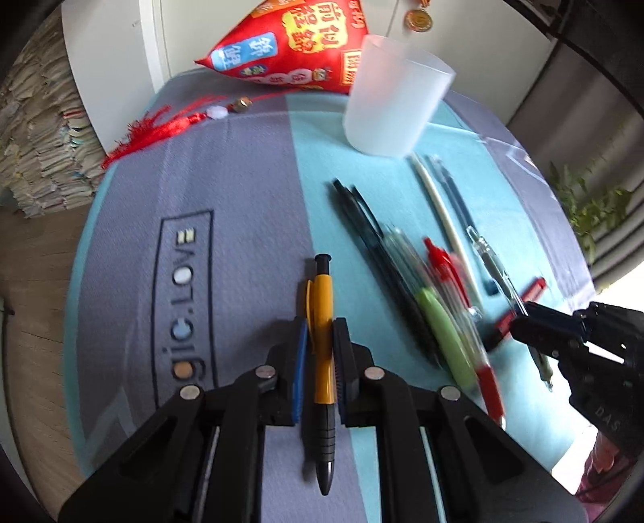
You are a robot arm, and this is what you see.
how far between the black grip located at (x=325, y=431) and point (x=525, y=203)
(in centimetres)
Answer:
Roughly 31.1 centimetres.
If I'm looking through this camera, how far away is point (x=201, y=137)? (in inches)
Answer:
Maybe 7.1 inches.
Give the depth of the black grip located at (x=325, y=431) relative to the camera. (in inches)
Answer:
It's roughly 3.9 inches from the lens.
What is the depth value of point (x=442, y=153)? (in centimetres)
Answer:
Its depth is about 22.0 centimetres.
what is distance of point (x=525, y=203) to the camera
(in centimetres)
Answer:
21.8 centimetres.
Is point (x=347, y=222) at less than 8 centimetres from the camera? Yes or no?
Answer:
No
